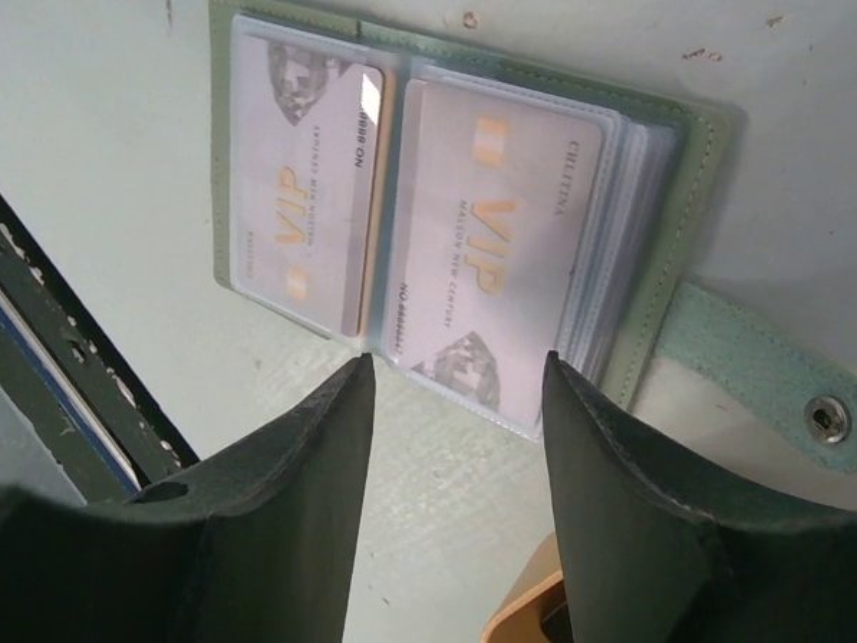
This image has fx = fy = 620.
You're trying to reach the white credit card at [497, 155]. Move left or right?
right
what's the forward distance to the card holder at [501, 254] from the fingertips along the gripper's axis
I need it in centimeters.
~2.9 cm
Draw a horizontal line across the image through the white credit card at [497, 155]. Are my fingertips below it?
yes
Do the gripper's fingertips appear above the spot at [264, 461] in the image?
yes
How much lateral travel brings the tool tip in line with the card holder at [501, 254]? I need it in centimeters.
1.2 cm right
